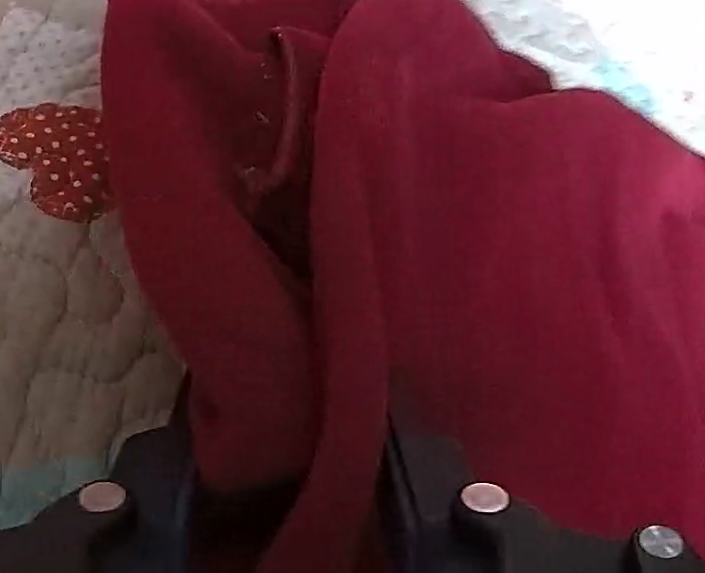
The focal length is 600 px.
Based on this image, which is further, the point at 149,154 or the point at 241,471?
the point at 149,154

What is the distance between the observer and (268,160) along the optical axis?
13.8 centimetres

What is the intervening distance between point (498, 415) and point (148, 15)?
13.6cm

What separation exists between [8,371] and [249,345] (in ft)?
0.193

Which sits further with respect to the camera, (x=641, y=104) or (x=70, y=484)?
(x=641, y=104)

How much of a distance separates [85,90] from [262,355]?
10.9 centimetres

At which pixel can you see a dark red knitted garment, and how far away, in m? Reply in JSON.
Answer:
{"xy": [568, 292], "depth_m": 0.167}

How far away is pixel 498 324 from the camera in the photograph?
0.155 m

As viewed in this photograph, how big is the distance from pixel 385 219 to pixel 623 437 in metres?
0.093

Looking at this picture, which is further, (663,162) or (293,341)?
(663,162)

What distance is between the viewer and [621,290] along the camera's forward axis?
178 millimetres

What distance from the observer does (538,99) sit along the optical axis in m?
0.196

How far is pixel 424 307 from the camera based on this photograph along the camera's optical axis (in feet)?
0.487

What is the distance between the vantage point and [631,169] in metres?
0.202

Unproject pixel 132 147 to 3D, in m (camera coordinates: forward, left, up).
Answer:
(0.122, 0.048, 0.030)

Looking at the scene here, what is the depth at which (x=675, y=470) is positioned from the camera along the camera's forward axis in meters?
0.160

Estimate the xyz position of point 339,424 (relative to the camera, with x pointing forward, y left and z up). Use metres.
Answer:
(0.099, 0.002, -0.023)

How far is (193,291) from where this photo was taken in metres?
0.110
